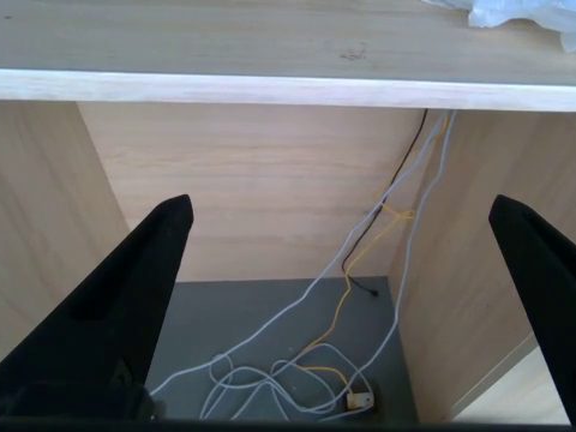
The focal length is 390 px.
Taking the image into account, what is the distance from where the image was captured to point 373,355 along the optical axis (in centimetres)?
106.1

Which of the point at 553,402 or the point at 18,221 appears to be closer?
the point at 18,221

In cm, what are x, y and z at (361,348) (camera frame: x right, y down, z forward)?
(20.1, 36.6, 107.2)

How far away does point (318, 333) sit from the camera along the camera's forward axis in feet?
3.592

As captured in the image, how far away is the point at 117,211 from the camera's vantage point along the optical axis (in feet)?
3.048

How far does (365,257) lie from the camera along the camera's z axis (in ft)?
3.729

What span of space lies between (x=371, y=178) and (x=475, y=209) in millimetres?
276

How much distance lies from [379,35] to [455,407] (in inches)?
30.60

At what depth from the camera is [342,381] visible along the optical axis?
3.353 feet

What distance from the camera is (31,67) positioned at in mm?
239

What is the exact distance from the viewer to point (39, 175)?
2.123 feet

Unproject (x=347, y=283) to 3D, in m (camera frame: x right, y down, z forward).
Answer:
(0.177, 0.208, 1.188)

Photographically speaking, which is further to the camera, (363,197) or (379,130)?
(363,197)

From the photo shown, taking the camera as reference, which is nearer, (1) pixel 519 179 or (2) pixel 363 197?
(1) pixel 519 179

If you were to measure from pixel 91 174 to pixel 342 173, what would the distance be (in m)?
0.522

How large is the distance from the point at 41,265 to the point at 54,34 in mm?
488

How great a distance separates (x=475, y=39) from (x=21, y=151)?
0.624m

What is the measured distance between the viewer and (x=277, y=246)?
1.097 metres

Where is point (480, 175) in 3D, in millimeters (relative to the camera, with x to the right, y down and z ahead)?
(338, -70, 680)

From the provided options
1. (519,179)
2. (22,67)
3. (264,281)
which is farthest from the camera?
(264,281)

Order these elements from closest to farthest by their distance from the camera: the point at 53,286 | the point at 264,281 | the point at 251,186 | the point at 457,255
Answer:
1. the point at 53,286
2. the point at 457,255
3. the point at 251,186
4. the point at 264,281

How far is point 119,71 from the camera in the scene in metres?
0.239
